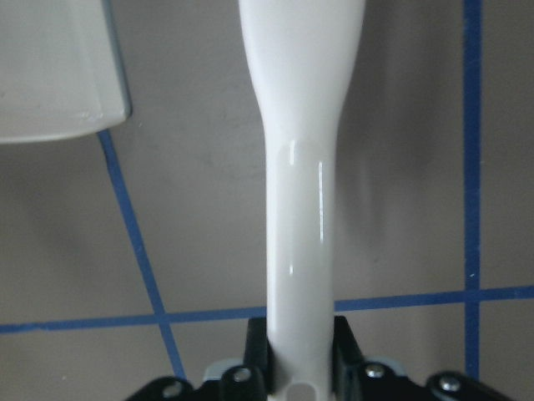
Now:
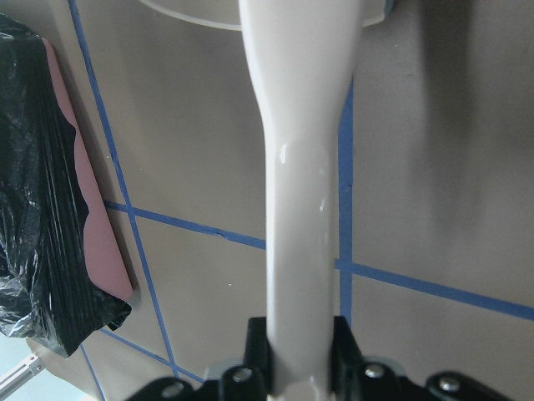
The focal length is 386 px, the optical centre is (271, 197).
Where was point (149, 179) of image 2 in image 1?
out of view
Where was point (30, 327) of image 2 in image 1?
out of view
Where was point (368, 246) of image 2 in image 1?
[173, 293]
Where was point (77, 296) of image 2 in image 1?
out of view
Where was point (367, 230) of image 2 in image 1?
[168, 279]
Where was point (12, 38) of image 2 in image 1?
out of view
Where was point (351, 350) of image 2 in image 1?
on the gripper
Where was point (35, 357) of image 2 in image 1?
out of view
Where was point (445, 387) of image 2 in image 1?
on the gripper
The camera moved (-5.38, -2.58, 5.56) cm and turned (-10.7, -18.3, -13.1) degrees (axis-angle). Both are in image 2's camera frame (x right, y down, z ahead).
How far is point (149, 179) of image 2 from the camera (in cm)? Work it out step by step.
Match in image 1: out of view, so can't triangulate
Estimated depth: about 36.8 cm
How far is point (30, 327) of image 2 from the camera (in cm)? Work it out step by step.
Match in image 1: out of view, so can't triangulate
Estimated depth: about 40.5 cm
